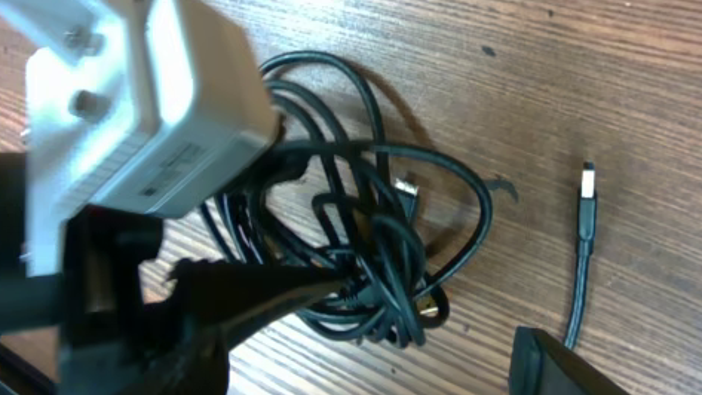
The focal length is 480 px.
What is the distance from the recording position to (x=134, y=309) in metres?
0.15

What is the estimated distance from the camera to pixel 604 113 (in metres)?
0.20

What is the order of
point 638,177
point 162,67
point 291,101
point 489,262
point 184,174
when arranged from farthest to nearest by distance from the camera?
point 291,101 > point 489,262 > point 638,177 > point 184,174 > point 162,67

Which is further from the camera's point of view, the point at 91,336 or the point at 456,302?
the point at 456,302

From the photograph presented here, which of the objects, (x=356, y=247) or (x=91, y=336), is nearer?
(x=91, y=336)

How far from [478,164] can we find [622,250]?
73mm

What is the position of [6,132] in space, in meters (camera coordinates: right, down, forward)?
(-0.276, -0.052, 0.397)

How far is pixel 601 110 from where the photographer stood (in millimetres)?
197

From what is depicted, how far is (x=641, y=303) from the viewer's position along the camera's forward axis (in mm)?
204

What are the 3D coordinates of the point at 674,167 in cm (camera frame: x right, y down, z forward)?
(13.3, -1.2, 18.8)

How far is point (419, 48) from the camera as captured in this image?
0.749 ft

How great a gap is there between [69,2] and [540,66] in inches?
6.93

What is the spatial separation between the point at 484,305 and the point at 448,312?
1.9 centimetres

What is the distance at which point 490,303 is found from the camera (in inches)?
9.27

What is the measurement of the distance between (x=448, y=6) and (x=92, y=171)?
169 millimetres

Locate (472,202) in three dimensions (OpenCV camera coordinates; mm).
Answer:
(59, 2, 230)

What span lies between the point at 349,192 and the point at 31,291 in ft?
0.49

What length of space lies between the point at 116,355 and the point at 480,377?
175mm

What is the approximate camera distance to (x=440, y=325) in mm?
236

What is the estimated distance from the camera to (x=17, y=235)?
5.39 inches

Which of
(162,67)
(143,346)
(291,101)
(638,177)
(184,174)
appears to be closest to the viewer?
(162,67)

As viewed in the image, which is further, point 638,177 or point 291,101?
point 291,101

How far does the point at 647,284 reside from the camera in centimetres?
20.1
